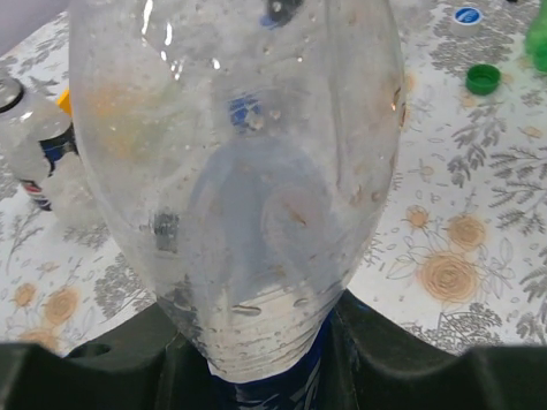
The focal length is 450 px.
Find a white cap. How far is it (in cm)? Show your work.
Location: (466, 22)
Opposite edges: (451, 21), (481, 21)
Apparent span = 481 − 451 = 30 px
True span ≈ 2.9 cm
Distance from the camera = focal length × true span / apparent span = 450 × 2.9 / 30 = 43.5 cm
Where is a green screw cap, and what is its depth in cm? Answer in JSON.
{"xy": [484, 76], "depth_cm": 42.4}
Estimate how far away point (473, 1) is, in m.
0.49
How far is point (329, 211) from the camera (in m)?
0.07
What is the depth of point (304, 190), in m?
0.07
